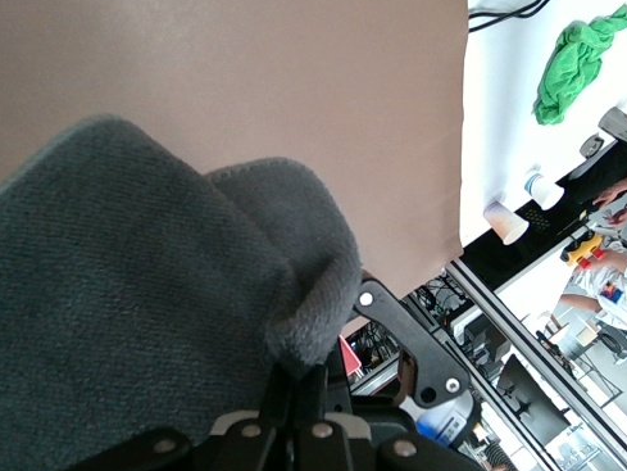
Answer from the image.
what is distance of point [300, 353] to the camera About 14.8 centimetres.
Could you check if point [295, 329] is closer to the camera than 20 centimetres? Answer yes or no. Yes.
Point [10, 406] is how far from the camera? About 17.3 centimetres.
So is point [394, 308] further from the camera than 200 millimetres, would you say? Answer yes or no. Yes.
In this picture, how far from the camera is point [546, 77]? About 92.2 centimetres.
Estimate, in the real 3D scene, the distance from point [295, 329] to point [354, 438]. About 3.6 centimetres.
